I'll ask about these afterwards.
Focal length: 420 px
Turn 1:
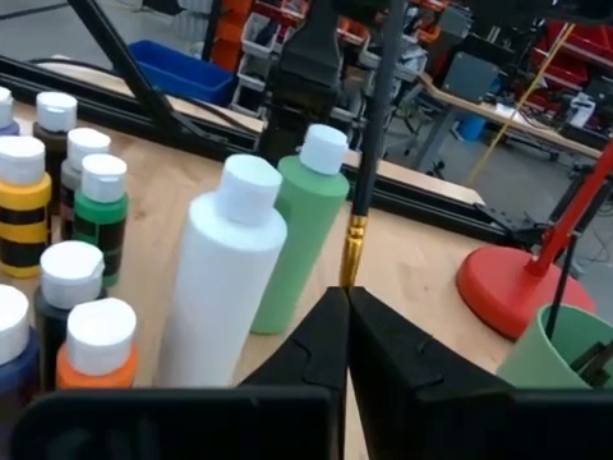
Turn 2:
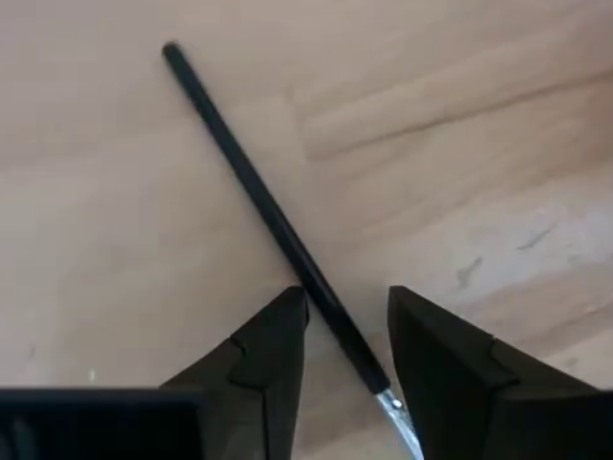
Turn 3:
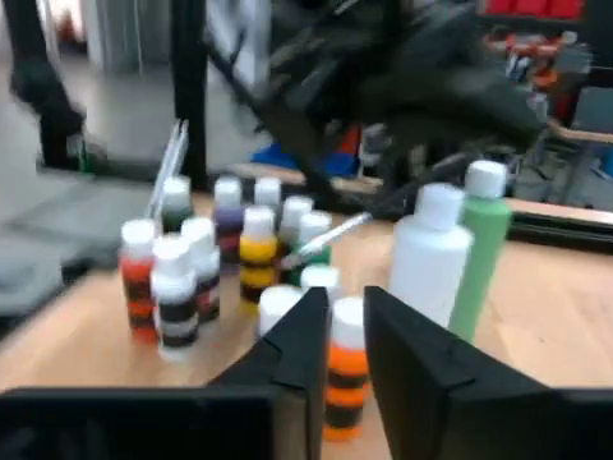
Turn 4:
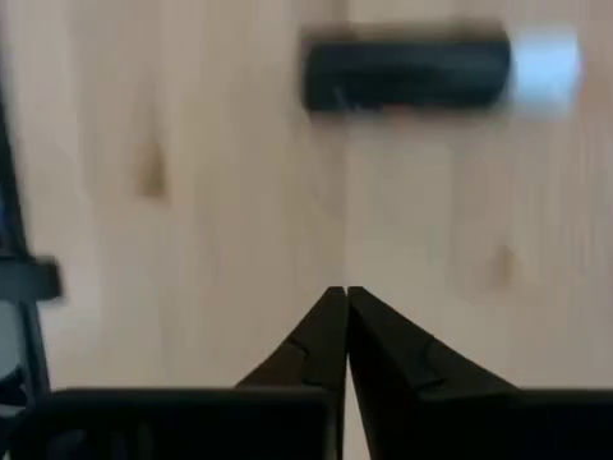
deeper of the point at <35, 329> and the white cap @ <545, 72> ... The point at <35, 329>
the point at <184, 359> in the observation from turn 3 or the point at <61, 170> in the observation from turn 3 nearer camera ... The point at <184, 359> in the observation from turn 3
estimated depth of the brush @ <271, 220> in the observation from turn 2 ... 4.3 inches
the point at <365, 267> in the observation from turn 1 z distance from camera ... 17.6 inches
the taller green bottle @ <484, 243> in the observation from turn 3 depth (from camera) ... 12.5 inches
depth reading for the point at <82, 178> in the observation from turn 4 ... 8.6 inches
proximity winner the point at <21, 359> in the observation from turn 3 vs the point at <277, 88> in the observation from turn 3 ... The point at <277, 88> in the observation from turn 3
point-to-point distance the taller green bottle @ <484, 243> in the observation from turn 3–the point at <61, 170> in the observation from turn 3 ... 26.5 inches
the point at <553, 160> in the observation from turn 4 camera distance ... 6.9 inches
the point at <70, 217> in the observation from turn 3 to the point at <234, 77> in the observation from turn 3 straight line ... 87.3 inches
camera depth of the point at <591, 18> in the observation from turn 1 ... 6.5 inches
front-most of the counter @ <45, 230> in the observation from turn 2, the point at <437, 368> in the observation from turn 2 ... The point at <437, 368> in the observation from turn 2
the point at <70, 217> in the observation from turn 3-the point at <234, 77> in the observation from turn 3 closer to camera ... The point at <234, 77> in the observation from turn 3
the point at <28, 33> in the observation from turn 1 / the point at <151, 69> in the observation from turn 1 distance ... 55.1 inches
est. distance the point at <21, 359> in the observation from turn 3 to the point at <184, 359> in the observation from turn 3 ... 5.0 inches
